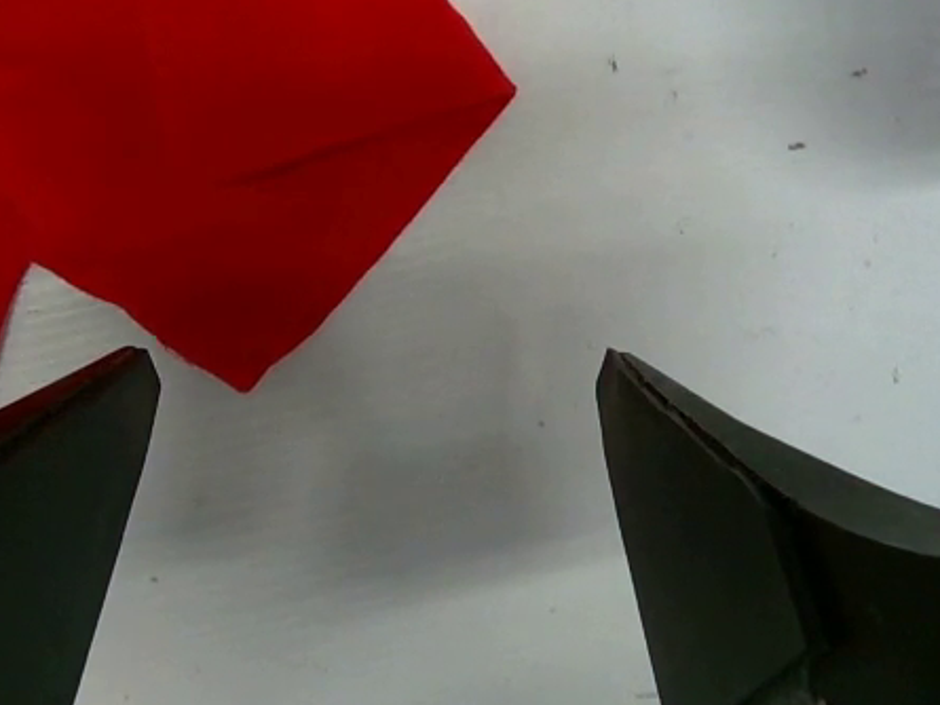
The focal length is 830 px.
### To centre the wrinkled red cloth at (102,13) in the frame, would a right or left pan of the camera help?
left

### If the image were cropped to keep only x < width / 2, would the part of the wrinkled red cloth at (102,13) be cut out?
no

